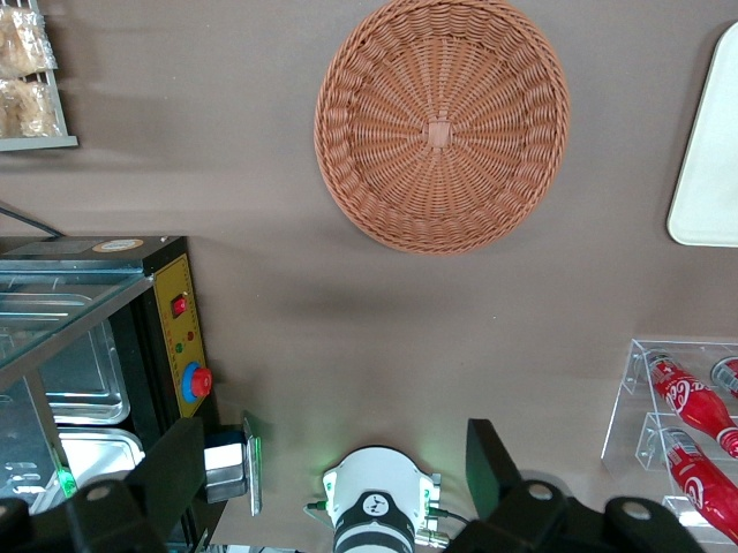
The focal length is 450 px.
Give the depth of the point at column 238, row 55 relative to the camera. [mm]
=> 552 mm from the camera.
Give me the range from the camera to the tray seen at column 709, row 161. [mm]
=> The depth is 557 mm.
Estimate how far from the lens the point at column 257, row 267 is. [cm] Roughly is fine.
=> That's 65 cm.
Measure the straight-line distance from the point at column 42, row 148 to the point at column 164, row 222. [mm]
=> I get 186 mm.
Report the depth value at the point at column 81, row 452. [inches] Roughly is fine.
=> Around 26 in.
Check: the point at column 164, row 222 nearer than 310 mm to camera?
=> no
